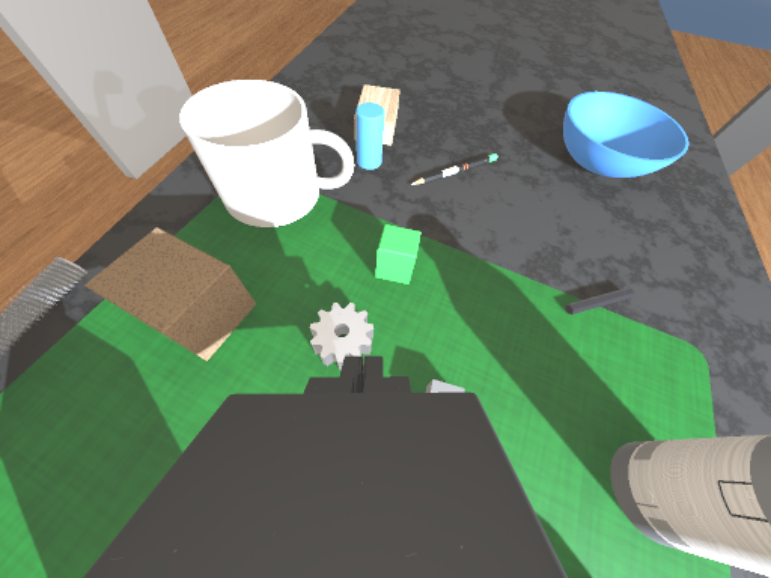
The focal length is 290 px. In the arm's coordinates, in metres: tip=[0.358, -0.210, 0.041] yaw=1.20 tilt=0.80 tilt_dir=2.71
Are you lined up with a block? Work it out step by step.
Block: pixel (396, 253)
Going straight down, the gripper lands at: (363, 389)
Gap right in the picture ≈ 0.022 m
Gap up in the picture ≈ 0.088 m
Picture right, in the arm's axes = (cos(yaw), sin(yaw)) = (cos(1.20), sin(1.20)) = (0.362, 0.932)
Picture up, in the arm's axes = (-sin(yaw), cos(yaw)) = (-0.932, 0.362)
Move = gap right * picture right + gap up * picture up = 0.022 * (0.362, 0.932) + 0.088 * (-0.932, 0.362) = (-0.074, 0.052) m
New position = tip + move = (0.358, -0.210) + (-0.074, 0.052) = (0.284, -0.158) m
Length of the move = sqrt((-0.074)^2 + 0.052^2) = 0.090 m
Lined up (within 0.02 m)? 0.090 >= 0.02, so no
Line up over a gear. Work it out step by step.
Gear: pixel (341, 325)
Going straight down, the gripper lands at: (363, 389)
Gap right in the picture ≈ -0.017 m
Gap up in the picture ≈ 0.039 m
Picture right, in the arm's axes = (cos(yaw), sin(yaw)) = (cos(1.20), sin(1.20)) = (0.362, 0.932)
Picture up, in the arm's axes = (-sin(yaw), cos(yaw)) = (-0.932, 0.362)
Move = gap right * picture right + gap up * picture up = -0.017 * (0.362, 0.932) + 0.039 * (-0.932, 0.362) = (-0.043, -0.002) m
New position = tip + move = (0.358, -0.210) + (-0.043, -0.002) = (0.315, -0.212) m
Length of the move = sqrt((-0.043)^2 + (-0.002)^2) = 0.043 m
Lined up before the move (within 0.02 m)? 0.043 >= 0.02, so no
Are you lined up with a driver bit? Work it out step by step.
Driver bit: pixel (600, 301)
Going straight down, the gripper lands at: (363, 389)
Gap right in the picture ≈ 0.193 m
Gap up in the picture ≈ 0.069 m
Picture right, in the arm's axes = (cos(yaw), sin(yaw)) = (cos(1.20), sin(1.20)) = (0.362, 0.932)
Picture up, in the arm's axes = (-sin(yaw), cos(yaw)) = (-0.932, 0.362)
Move = gap right * picture right + gap up * picture up = 0.193 * (0.362, 0.932) + 0.069 * (-0.932, 0.362) = (0.006, 0.205) m
New position = tip + move = (0.358, -0.210) + (0.006, 0.205) = (0.364, -0.005) m
Length of the move = sqrt(0.006^2 + 0.205^2) = 0.205 m
Lined up (within 0.02 m)? 0.205 >= 0.02, so no
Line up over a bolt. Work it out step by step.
Bolt: pixel (38, 298)
Going straight down, the gripper lands at: (363, 389)
Gap right in the picture ≈ -0.221 m
Gap up in the picture ≈ 0.053 m
Picture right, in the arm's axes = (cos(yaw), sin(yaw)) = (cos(1.20), sin(1.20)) = (0.362, 0.932)
Picture up, in the arm's axes = (-sin(yaw), cos(yaw)) = (-0.932, 0.362)
Move = gap right * picture right + gap up * picture up = -0.221 * (0.362, 0.932) + 0.053 * (-0.932, 0.362) = (-0.129, -0.187) m
New position = tip + move = (0.358, -0.210) + (-0.129, -0.187) = (0.229, -0.397) m
Length of the move = sqrt((-0.129)^2 + (-0.187)^2) = 0.227 m
Lined up before the move (within 0.02 m)? 0.227 >= 0.02, so no
